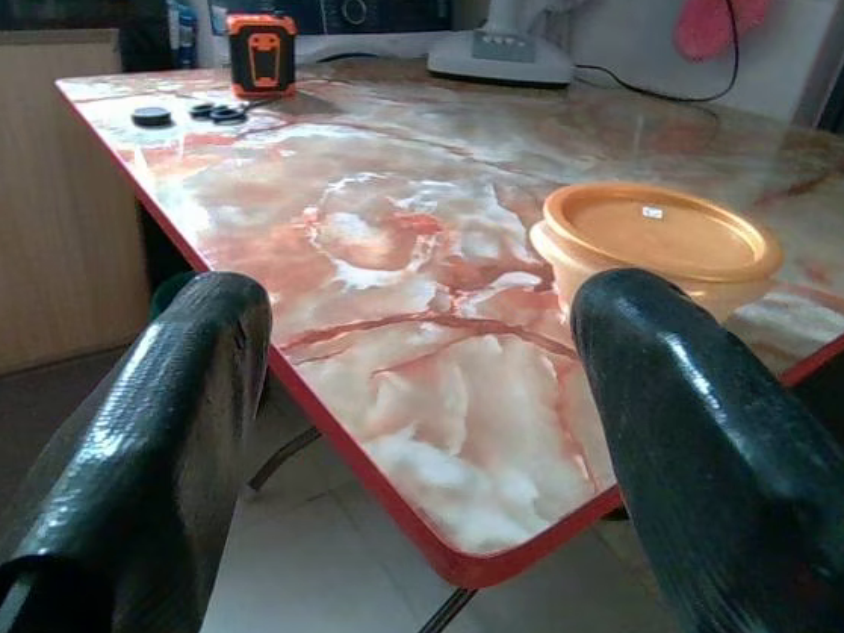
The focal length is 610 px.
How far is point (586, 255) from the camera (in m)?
0.310
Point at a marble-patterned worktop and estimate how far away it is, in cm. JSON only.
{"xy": [394, 209], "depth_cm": 47.5}
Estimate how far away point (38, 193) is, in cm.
111.9
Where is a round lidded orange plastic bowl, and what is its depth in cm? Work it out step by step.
Pixel: (663, 243)
Edge pixels: (537, 250), (781, 252)
Apparent span = √((781 - 537)² + (252 - 250)²) = 244 px
Physical span ≈ 12.5 cm
Depth = focal length · physical span / apparent span = 610 · 12.5 / 244 = 31.2 cm
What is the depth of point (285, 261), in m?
0.392
